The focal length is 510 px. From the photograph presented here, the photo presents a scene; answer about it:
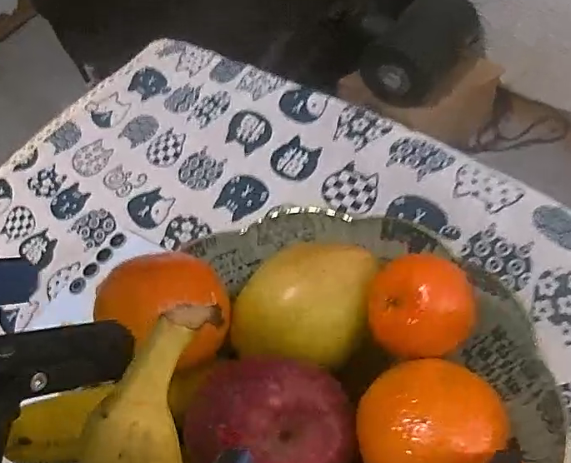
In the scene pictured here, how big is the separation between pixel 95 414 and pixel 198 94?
1.147 ft

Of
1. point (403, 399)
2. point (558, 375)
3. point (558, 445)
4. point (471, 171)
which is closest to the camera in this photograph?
point (558, 445)

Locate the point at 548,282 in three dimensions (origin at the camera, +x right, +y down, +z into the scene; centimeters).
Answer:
(13.9, 2.3, 24.6)

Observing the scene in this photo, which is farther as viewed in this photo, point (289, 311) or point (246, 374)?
point (289, 311)

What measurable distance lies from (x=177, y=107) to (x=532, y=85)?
661 mm

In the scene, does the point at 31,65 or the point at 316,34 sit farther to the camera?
the point at 31,65

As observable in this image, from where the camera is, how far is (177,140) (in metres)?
0.416

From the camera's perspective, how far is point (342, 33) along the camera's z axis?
79.3cm

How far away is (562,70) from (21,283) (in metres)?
0.841

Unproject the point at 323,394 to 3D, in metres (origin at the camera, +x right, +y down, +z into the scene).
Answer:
(0.015, 0.066, 0.203)

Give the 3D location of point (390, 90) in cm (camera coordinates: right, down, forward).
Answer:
(15.5, -22.5, 77.3)

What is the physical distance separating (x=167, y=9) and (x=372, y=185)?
1.411 feet

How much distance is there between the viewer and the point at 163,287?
23.2 centimetres

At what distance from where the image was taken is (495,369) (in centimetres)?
20.4

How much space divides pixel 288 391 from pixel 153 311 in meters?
0.073

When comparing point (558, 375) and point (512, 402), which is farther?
point (558, 375)

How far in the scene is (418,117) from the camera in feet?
2.537

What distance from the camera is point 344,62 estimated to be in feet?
2.760

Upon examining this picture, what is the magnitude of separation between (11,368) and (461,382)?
16.2 centimetres

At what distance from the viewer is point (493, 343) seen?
0.688ft

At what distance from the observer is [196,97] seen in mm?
443

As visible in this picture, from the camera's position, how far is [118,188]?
41.4 centimetres

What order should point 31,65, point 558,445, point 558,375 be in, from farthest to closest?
1. point 31,65
2. point 558,375
3. point 558,445
